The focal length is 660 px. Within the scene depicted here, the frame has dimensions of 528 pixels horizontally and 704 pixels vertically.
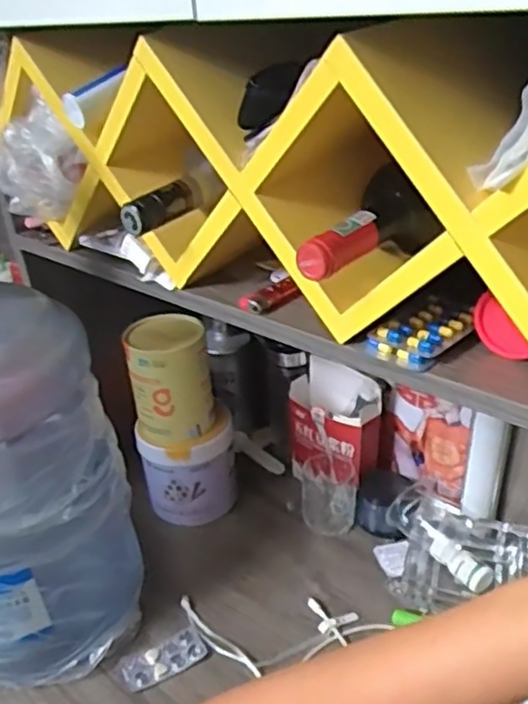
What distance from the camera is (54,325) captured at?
1.978 feet

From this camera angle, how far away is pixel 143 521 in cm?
89.0

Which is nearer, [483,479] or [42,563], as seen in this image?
[42,563]

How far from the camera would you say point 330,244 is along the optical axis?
0.452 metres

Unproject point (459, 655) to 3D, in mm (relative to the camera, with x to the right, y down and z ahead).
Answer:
(88, 136, 288)

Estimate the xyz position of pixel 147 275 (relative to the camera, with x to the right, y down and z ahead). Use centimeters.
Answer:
(-11.3, -7.3, 64.4)

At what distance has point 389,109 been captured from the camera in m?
0.403

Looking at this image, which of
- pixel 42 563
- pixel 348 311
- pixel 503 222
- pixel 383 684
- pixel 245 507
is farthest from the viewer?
pixel 245 507

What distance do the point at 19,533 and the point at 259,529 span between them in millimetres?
382

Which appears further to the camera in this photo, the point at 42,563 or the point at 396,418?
the point at 396,418

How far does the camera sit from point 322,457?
34.69 inches

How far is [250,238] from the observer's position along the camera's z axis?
22.20 inches

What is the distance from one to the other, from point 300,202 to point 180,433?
390 mm

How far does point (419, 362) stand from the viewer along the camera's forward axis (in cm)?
48.0

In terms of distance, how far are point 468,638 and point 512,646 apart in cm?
1.9

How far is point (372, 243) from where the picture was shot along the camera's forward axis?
1.583 ft

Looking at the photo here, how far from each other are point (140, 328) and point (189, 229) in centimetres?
23.0

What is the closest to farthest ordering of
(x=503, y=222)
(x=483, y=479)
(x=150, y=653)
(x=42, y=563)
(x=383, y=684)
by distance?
1. (x=383, y=684)
2. (x=503, y=222)
3. (x=42, y=563)
4. (x=150, y=653)
5. (x=483, y=479)

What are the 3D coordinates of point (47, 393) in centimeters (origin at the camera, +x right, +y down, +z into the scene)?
(-19.0, 3.7, 57.0)

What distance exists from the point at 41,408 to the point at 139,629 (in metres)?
0.321

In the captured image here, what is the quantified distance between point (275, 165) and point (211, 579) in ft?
1.744

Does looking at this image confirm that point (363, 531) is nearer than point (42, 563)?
No

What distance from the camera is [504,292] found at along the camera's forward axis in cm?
40.3
